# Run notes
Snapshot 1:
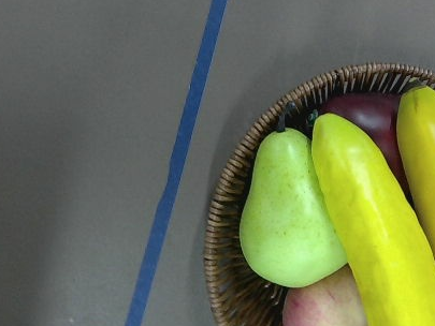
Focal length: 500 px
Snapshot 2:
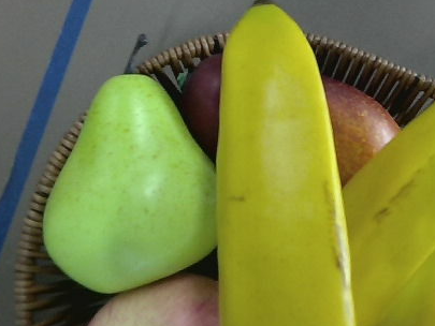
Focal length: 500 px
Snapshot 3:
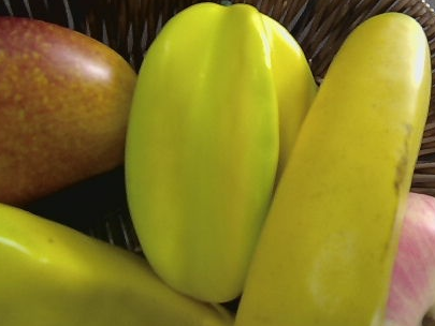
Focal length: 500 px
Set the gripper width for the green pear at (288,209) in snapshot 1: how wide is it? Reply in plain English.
The physical width of the green pear at (288,209) in snapshot 1 comes out to 5.2 centimeters.
